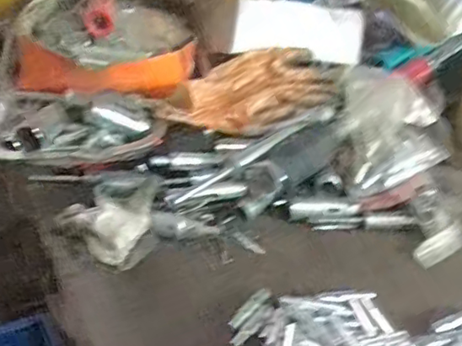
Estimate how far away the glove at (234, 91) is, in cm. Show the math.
Opposite edges: (159, 118), (307, 52)
True size ≈ 17.1 cm
Size in the image = √((307 − 159)² + (118 − 52)²) = 162 px
Focal length ≈ 580 px
Distance from the camera = focal length × true size / size in the image = 580 × 17.1 / 162 = 61.2 cm
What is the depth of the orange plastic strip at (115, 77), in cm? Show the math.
Opposite edges: (17, 65), (193, 69)
True size ≈ 18.2 cm
Size in the image = √((193 − 17)² + (69 − 65)²) = 176 px
Distance from the camera = focal length × true size / size in the image = 580 × 18.2 / 176 = 60.0 cm
